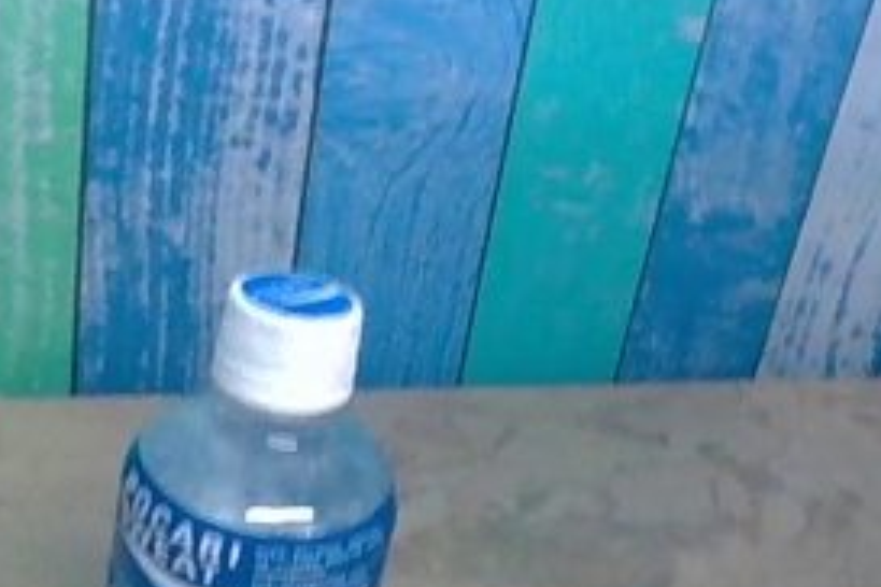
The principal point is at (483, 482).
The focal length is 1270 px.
Report the vector from the camera to the bottle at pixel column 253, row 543 as three numbers in millimetres, with axes x right, y down, z forward. (-49, 13, 270)
